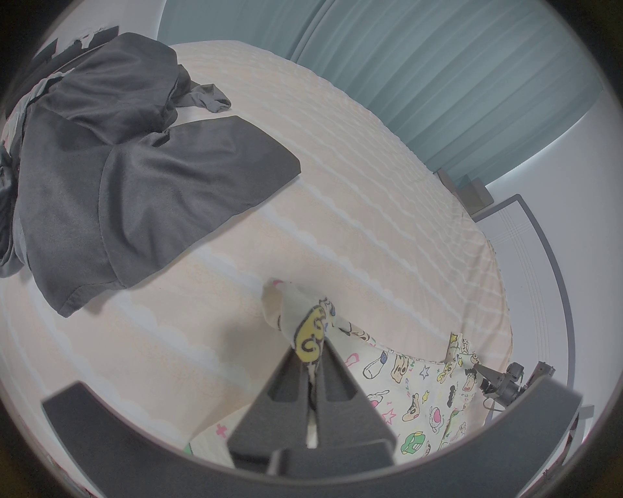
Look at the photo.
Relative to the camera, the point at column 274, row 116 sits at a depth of 10.7 in.
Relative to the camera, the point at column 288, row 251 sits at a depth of 7.0 in.
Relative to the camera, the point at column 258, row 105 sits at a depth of 10.5 in.
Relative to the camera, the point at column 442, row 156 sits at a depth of 38.4 in.
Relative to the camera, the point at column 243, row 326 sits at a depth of 5.1 in.
